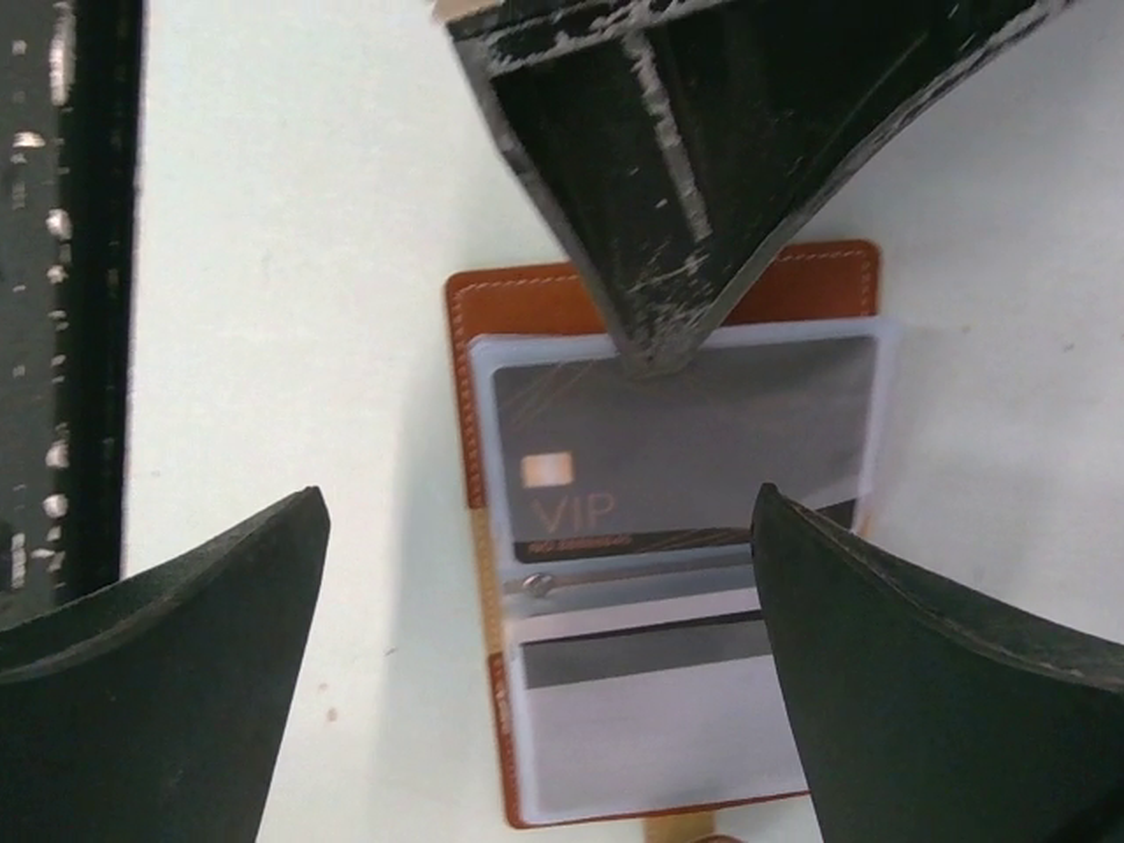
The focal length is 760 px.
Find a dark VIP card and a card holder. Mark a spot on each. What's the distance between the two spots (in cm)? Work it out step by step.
Dark VIP card: at (638, 457), depth ≈ 17.8 cm
Card holder: at (622, 631), depth ≈ 19.1 cm
Offset in the image plane ≈ 4.4 cm
Depth offset = 19.1 - 17.8 = 1.3 cm
Distance = √(offset in the image plane² + depth offset²) = √(4.4² + 1.3²) = 4.6 cm
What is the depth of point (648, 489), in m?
0.18
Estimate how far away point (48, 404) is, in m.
0.18
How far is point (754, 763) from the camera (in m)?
0.20
